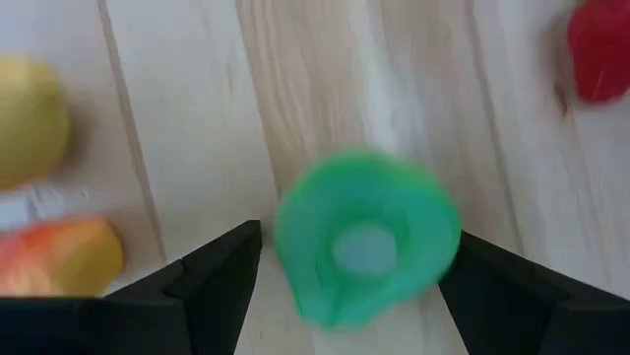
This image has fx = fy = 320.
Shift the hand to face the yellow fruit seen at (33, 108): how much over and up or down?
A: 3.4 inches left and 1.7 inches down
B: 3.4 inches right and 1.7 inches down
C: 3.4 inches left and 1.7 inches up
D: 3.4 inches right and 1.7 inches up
C: 3.4 inches left and 1.7 inches up
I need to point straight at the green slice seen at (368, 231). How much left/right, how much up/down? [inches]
0.1 inches right and 0.5 inches up.
